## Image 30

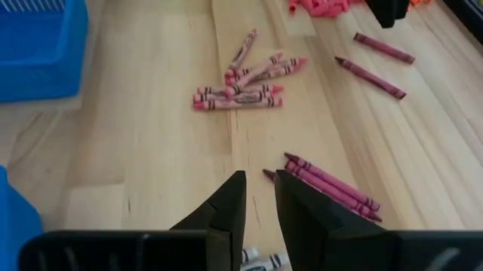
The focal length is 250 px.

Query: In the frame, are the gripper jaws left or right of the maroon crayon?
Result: Left.
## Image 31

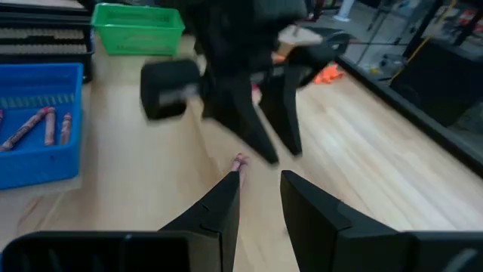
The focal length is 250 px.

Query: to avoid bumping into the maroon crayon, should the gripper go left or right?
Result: Right.
